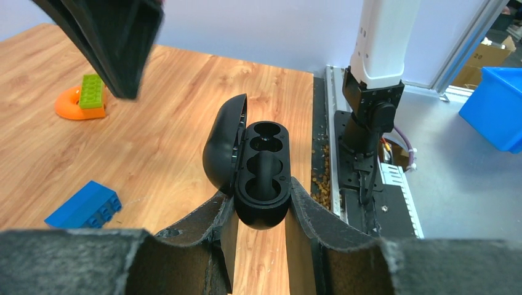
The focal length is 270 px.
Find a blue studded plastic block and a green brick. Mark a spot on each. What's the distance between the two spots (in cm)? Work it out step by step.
Blue studded plastic block: at (89, 209), depth ≈ 30.3 cm
Green brick: at (93, 85), depth ≈ 47.0 cm
Gap across the image ≈ 21.1 cm
Depth gap = 47.0 - 30.3 = 16.7 cm
Distance = sqrt(gap across the image^2 + depth gap^2) = sqrt(21.1^2 + 16.7^2) = 26.9 cm
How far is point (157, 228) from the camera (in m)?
0.33
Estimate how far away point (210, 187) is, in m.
0.39
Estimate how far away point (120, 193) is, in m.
0.36
